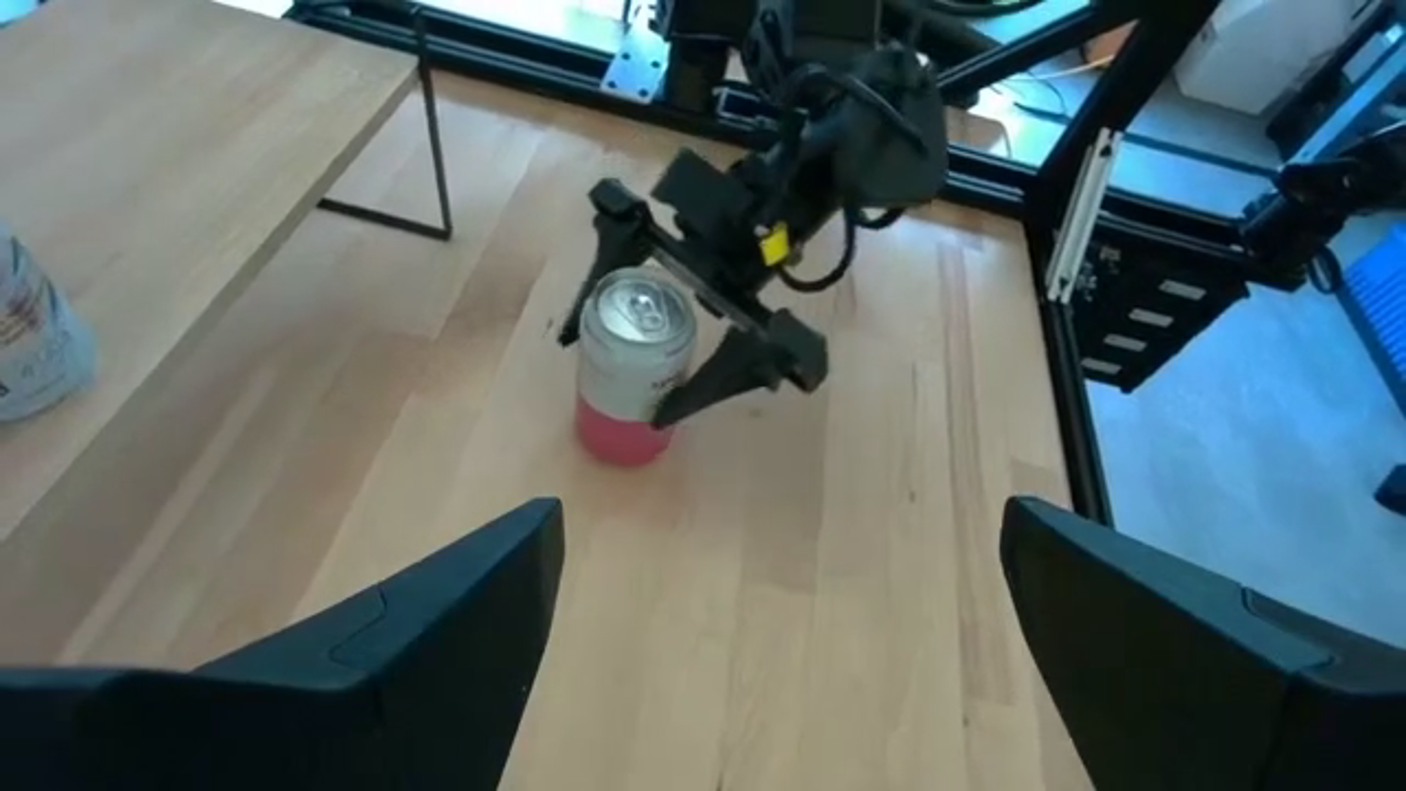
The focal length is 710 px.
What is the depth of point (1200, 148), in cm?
269.5
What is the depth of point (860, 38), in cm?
42.4
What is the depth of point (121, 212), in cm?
32.8
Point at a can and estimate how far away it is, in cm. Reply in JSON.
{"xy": [638, 317], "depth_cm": 39.5}
